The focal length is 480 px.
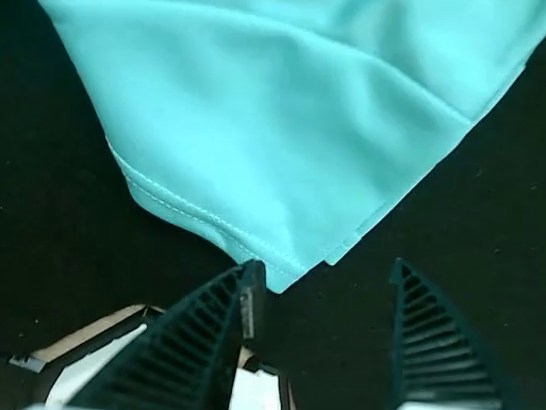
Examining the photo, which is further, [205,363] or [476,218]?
[476,218]

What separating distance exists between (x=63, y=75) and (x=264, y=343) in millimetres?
135

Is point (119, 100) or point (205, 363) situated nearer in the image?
point (205, 363)

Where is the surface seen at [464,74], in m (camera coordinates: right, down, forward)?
(0.066, -0.045, 0.164)

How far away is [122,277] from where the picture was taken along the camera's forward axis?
20.6 centimetres

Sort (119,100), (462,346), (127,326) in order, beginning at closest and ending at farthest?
1. (462,346)
2. (119,100)
3. (127,326)

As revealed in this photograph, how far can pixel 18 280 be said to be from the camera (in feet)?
0.682

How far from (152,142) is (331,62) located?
0.067 m

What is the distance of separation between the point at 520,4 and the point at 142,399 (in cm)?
16.4

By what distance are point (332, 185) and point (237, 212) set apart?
37 mm

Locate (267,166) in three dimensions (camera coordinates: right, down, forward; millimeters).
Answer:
(-2, -14, 177)

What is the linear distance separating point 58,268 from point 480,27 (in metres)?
0.188

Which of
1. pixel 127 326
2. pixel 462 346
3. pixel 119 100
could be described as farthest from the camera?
pixel 127 326

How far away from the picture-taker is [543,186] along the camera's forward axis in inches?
7.21

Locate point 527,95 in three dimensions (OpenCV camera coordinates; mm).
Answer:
(92, -40, 171)

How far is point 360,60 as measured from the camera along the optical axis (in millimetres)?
160

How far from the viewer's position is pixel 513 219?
18.9cm

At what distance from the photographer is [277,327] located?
211mm

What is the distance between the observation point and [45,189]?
0.192 m

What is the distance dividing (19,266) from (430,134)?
173 mm

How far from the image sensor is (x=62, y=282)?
0.681 ft

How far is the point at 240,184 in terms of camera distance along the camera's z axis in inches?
6.98

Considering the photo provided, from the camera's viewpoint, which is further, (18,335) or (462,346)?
(18,335)
